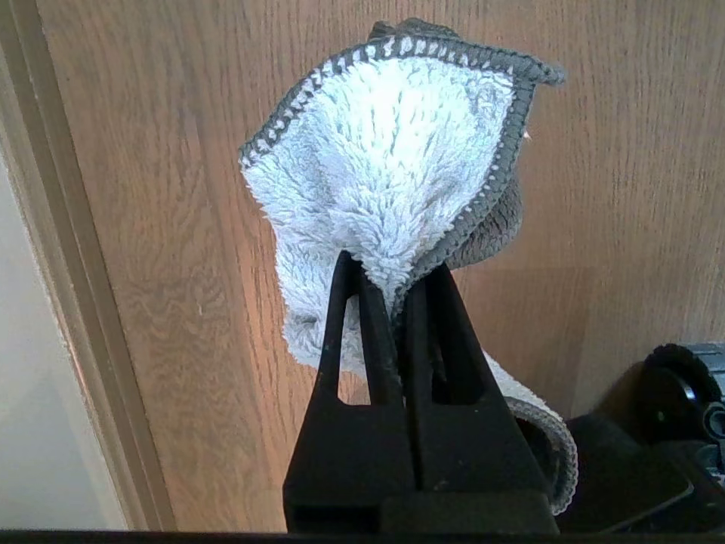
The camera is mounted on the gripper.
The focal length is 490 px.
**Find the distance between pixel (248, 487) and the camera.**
Roughly 61.6 cm from the viewpoint.

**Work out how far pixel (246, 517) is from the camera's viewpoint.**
Depth: 63.8 cm.

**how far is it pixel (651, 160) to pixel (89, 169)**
Around 51.9 cm, point to point.

